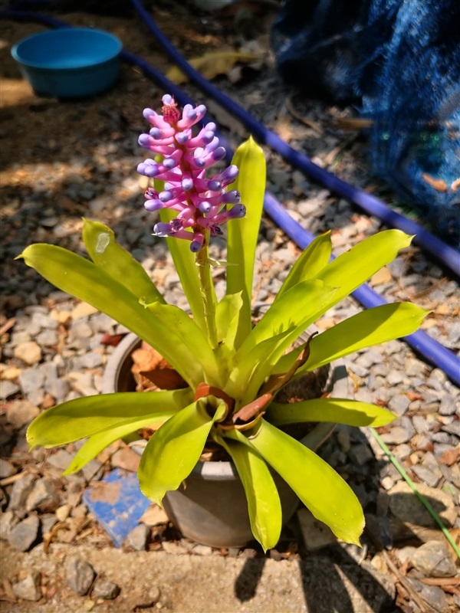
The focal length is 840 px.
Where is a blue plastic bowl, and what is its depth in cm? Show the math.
Position in the image: (69, 61)
Edges: (18, 62), (119, 61)
Size in the image = sqrt((119 - 18)^2 + (62 - 61)^2) = 101 px
Real size: about 18.0 cm
Distance from the camera = focal length * real size / size in the image = 840 * 18.0 / 101 = 149.7 cm
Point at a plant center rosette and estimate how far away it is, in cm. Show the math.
Position in the image: (221, 334)
Edges: (148, 110), (274, 545)
Size in the image = sqrt((274 - 148)^2 + (545 - 110)^2) = 453 px
Real size: about 37.7 cm
Distance from the camera = focal length * real size / size in the image = 840 * 37.7 / 453 = 69.9 cm
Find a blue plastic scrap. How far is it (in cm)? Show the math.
Position in the image: (116, 503)
Edges: (112, 470), (120, 546)
Size in the image = sqrt((120 - 112)^2 + (546 - 470)^2) = 76 px
Real size: about 7.9 cm
Distance from the camera = focal length * real size / size in the image = 840 * 7.9 / 76 = 87.3 cm
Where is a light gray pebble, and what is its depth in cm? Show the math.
Position in the image: (24, 533)
Edges: (14, 548), (37, 516)
Size in the image = sqrt((37 - 14)^2 + (548 - 516)^2) = 39 px
Real size: about 4.0 cm
Distance from the camera = focal length * real size / size in the image = 840 * 4.0 / 39 = 86.2 cm
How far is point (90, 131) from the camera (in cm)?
137.7
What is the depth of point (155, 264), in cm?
111.6
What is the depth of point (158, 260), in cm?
112.4
